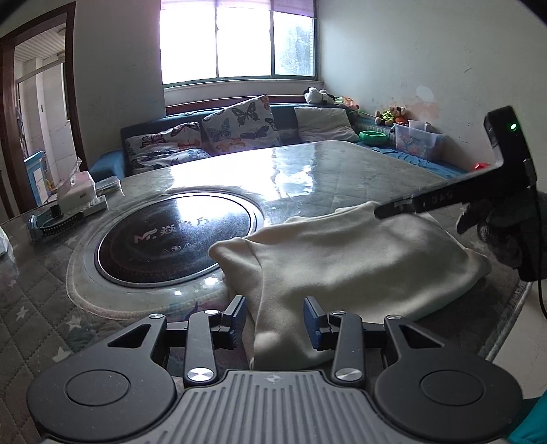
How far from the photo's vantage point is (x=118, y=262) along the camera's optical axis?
27.6 cm

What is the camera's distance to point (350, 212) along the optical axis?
0.289m

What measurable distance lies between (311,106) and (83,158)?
2.155m

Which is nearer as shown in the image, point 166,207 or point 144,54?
point 166,207

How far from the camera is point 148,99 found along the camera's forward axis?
1687mm

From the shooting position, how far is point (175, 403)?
0.159ft

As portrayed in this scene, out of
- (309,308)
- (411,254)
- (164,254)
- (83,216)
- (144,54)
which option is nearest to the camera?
(309,308)

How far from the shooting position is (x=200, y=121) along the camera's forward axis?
187.8cm

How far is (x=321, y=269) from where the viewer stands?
22.8 cm

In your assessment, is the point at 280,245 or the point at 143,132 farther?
the point at 143,132

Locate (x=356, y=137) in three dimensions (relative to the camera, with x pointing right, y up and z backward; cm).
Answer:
(78.1, 99.2, -222.2)

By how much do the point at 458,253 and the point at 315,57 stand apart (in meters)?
3.577

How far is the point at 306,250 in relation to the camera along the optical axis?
0.820ft

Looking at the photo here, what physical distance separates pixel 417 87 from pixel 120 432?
268.0 centimetres

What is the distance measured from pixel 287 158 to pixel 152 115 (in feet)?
5.883

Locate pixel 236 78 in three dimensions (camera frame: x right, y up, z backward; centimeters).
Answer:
(-46.2, 191.5, -254.1)

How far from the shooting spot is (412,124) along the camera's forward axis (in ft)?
5.979

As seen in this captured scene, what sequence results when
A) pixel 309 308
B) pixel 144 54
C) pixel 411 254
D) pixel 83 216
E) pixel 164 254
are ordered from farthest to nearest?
pixel 144 54, pixel 83 216, pixel 164 254, pixel 411 254, pixel 309 308

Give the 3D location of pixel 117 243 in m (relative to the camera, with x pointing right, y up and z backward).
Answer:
(-0.224, -0.004, -0.311)

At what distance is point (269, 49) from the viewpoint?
251.1 centimetres

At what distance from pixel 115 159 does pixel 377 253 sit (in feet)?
5.554

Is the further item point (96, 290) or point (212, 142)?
point (212, 142)

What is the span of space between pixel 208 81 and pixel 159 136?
1276 millimetres
